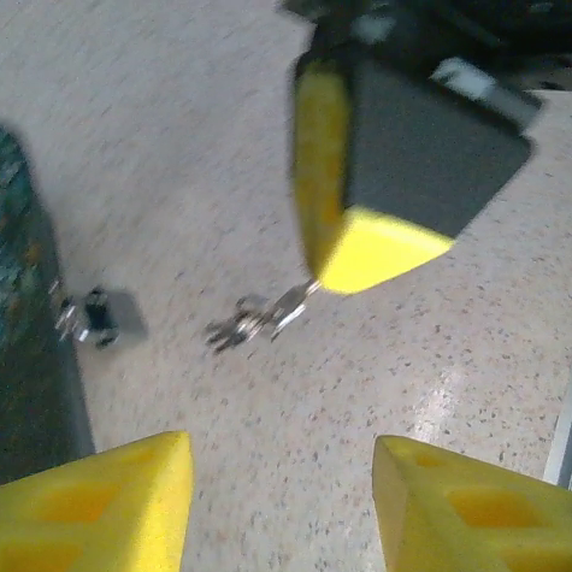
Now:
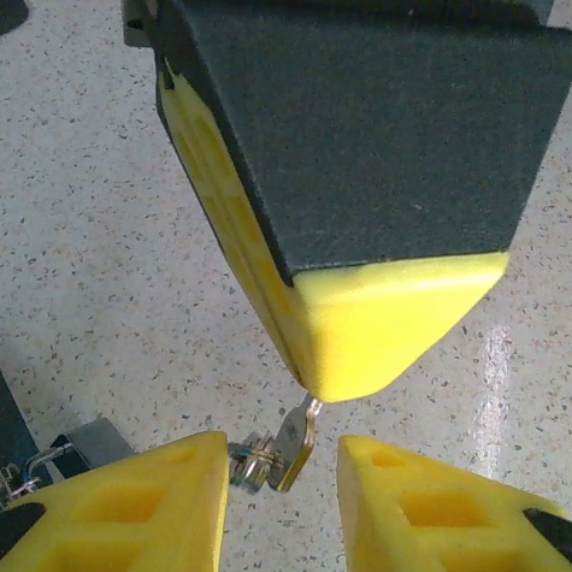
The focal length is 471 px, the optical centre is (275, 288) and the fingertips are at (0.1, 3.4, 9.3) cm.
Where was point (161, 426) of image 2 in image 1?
[172, 317]
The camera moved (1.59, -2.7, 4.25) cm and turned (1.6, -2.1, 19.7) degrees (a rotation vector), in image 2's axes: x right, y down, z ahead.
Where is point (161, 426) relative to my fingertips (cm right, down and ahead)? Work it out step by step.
Same point in image 1: (172, 317)
Lens distortion: small
Without the rotation = (172, 317) rotated by (-1.6, 2.1, -19.7) degrees = (207, 360)
Shift in y = 360 - 426 = -66 px
Pixels from centre = 360 - 288 = 72 px
Depth = (focal length * move down - pixels from centre * move ahead) / shift = (471 * (-2.7) - 72 * 4.25) / (-66) = (-1271.7 - 306) / (-66) = -1577.7 / (-66) = 23.9 cm
Right of the camera = (x - centre x) * depth / focal length = (161 - 275) * 23.9 / 471 = -5.8 cm
Down from the camera = (y - centre y) * depth / focal length = (426 - 288) * 23.9 / 471 = 7.0 cm
From the fingertips = (right, down, depth) - fingertips = (-5.8, 7.0, 23.9) - (0.1, 3.4, 9.3) = (-5.9, 3.6, 14.6) cm
Between the fingers? no
